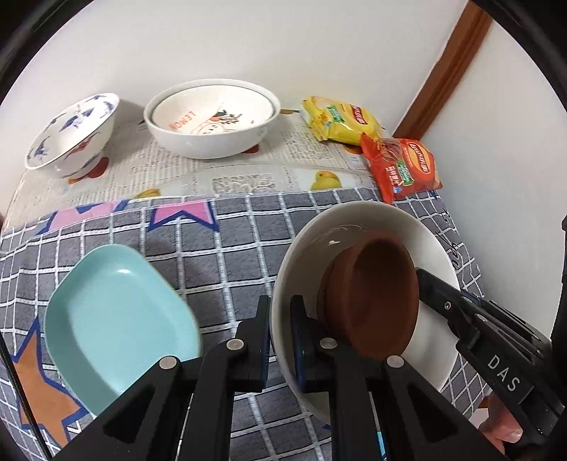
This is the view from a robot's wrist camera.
Need to know the nearer one: the point at (398, 184) or the white bowl seen at (313, 260).
Answer:
the white bowl seen at (313, 260)
How much more distant from the viewpoint is the light blue plate seen at (116, 319) than the brown dish seen at (372, 301)?
Answer:
3.1 cm
Tell me if the point at (285, 396) is nearer to the camera than 30 cm. Yes or no?
Answer:
yes
Need the closer of the newspaper seen at (227, 177) and the point at (399, 300) to the camera.
Answer:
the point at (399, 300)
